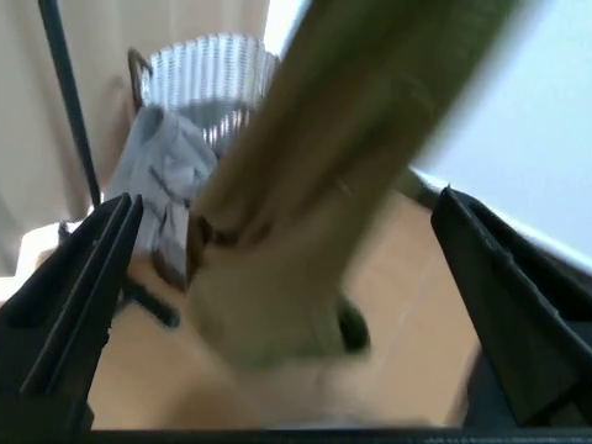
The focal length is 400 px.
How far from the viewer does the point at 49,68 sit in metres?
0.71

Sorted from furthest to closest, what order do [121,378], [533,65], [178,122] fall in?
[533,65]
[121,378]
[178,122]

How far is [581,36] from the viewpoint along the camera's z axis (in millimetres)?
889

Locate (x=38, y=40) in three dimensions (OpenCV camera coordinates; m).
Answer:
(-0.449, -0.319, 0.662)

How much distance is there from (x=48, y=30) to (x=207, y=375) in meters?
0.69

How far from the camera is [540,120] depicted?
102.5cm

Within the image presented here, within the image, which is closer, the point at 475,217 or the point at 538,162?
the point at 475,217

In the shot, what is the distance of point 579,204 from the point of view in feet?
3.63

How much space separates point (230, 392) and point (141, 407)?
0.18 metres

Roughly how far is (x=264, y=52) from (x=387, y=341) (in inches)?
28.55

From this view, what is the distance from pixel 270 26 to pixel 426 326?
3.289ft

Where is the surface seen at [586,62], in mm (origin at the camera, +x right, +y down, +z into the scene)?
(612, -339, 914)

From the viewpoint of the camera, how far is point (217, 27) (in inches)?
42.23

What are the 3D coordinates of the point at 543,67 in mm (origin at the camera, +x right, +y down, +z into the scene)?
(551, -347, 956)

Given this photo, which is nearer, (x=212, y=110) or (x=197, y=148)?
(x=197, y=148)

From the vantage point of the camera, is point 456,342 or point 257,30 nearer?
point 456,342

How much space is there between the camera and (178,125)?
0.58m

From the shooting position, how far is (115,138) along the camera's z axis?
938 millimetres

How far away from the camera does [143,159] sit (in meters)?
0.55

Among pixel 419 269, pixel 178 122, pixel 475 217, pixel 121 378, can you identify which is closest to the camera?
pixel 475 217

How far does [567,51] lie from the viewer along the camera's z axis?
36.01 inches

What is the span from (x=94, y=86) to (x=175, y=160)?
1.285 feet

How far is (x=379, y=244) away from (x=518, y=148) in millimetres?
428
